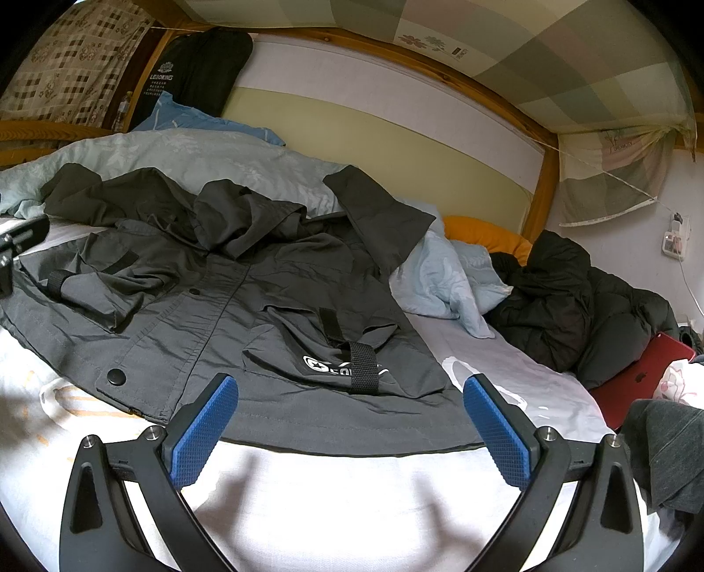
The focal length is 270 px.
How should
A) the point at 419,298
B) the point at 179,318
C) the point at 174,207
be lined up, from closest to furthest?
1. the point at 179,318
2. the point at 174,207
3. the point at 419,298

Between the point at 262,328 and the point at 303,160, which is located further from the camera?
the point at 303,160

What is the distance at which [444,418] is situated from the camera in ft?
0.71

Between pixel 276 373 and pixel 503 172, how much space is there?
1.25 m

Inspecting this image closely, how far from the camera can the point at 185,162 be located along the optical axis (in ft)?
1.69

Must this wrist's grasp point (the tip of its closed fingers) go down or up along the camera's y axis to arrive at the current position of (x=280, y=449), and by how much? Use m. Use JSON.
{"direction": "down", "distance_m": 0.066}

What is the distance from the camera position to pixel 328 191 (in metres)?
0.69

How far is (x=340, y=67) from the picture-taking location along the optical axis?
800 mm

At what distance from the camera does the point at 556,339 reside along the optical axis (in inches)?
18.54

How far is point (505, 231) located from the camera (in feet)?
3.00

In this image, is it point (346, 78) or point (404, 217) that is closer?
point (404, 217)

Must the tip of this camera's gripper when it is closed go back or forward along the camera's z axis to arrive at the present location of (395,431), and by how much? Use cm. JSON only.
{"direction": "forward", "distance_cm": 6.1}

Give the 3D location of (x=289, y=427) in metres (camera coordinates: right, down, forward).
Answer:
(-0.044, 0.091, 0.169)

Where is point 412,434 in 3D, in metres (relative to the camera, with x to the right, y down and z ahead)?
(0.048, 0.110, 0.192)

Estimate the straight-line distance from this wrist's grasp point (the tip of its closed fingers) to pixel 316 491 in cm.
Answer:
8.6

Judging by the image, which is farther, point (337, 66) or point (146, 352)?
point (337, 66)

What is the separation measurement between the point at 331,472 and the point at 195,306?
224 millimetres

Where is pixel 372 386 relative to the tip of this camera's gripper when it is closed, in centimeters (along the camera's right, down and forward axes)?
(1.6, 4.3, 9.9)

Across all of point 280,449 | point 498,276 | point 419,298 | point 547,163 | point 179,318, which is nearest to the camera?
point 280,449

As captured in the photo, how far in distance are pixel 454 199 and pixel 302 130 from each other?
26.60 inches

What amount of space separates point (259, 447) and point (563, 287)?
64.7cm

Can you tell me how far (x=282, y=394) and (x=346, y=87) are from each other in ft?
3.65

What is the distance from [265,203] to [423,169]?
2.530 ft

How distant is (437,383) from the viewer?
0.26 meters

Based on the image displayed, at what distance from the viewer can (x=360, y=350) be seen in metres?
0.25

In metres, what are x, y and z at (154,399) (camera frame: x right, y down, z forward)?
(-0.138, 0.072, 0.141)

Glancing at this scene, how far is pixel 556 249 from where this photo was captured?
0.54m
